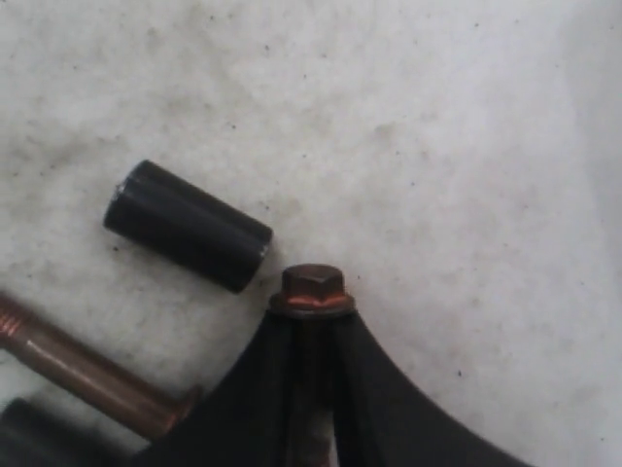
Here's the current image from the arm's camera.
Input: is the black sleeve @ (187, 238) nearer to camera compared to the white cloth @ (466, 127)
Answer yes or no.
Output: yes
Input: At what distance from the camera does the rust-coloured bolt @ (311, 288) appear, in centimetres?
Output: 10.5cm.
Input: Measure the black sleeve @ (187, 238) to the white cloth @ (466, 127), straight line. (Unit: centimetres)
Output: Close to 8.0cm.
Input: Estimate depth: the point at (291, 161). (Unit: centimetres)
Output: 12.1cm, roughly.
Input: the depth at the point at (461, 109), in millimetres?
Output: Around 130mm.
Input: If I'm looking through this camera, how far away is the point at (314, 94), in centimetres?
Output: The depth is 12.2cm.
